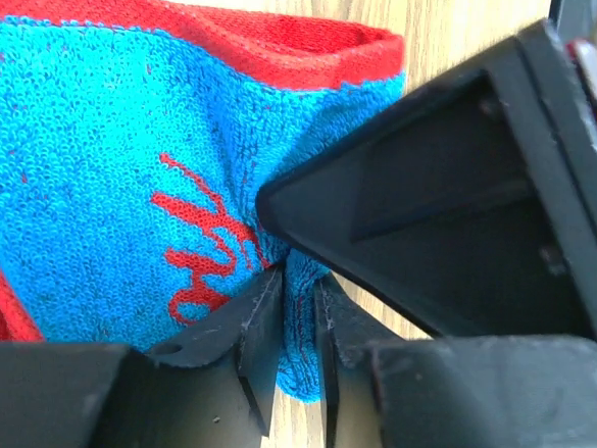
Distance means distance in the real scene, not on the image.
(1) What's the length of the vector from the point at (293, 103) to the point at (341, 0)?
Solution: About 0.075 m
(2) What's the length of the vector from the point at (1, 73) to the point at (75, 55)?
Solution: About 0.015 m
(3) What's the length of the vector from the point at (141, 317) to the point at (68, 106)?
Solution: About 0.059 m
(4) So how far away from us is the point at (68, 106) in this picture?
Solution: About 0.095 m
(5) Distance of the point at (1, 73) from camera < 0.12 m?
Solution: Yes
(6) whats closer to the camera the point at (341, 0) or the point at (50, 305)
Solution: The point at (50, 305)
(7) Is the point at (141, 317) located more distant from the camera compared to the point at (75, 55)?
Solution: Yes
